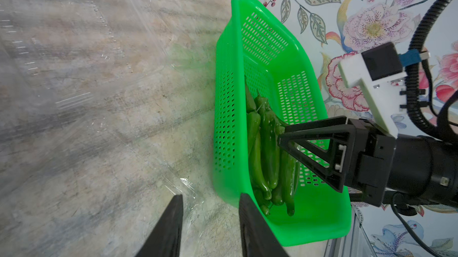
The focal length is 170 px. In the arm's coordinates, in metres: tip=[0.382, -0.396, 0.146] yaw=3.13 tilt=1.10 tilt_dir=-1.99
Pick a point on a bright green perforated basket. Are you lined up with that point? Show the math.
Bright green perforated basket: at (261, 54)
Going straight down, the gripper lands at: (139, 206)
Error right in the picture ≈ 0.222 m
Error up in the picture ≈ 0.311 m
Picture right, in the arm's axes = (cos(yaw), sin(yaw)) = (cos(3.13), sin(3.13)) = (-1.000, 0.012)
Picture up, in the arm's axes = (-sin(yaw), cos(yaw)) = (-0.012, -1.000)
Move = error right × picture right + error up × picture up = 0.222 × (-1.000, 0.012) + 0.311 × (-0.012, -1.000) = (-0.226, -0.308) m
New position = tip + move = (0.382, -0.396) + (-0.226, -0.308) = (0.156, -0.704) m
Length of the move = √((-0.226)² + (-0.308)²) = 0.382 m
Lined up (within 0.02 m)? 0.382 ≥ 0.02, so no
